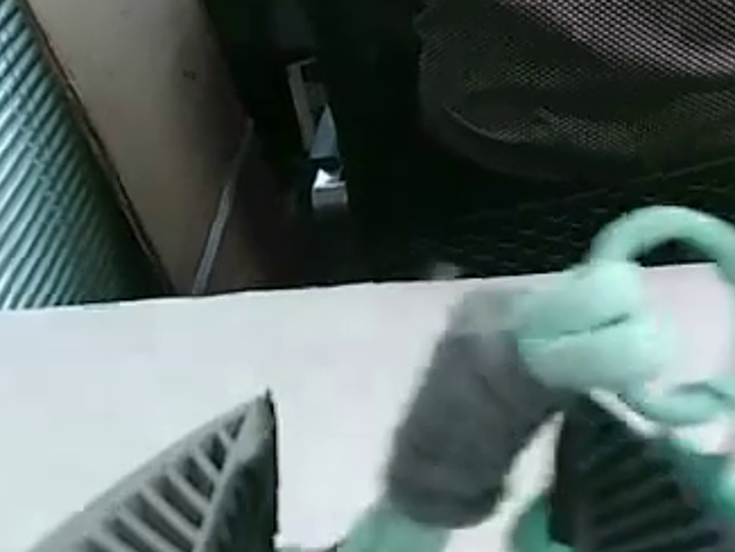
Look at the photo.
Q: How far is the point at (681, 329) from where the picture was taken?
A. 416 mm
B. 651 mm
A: A
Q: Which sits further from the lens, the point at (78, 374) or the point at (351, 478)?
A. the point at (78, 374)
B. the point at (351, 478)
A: A
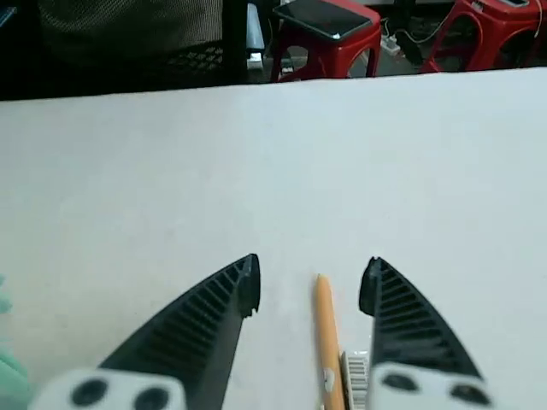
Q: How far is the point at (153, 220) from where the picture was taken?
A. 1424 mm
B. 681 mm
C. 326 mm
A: C
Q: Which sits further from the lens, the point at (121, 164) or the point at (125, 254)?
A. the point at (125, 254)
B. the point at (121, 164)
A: B
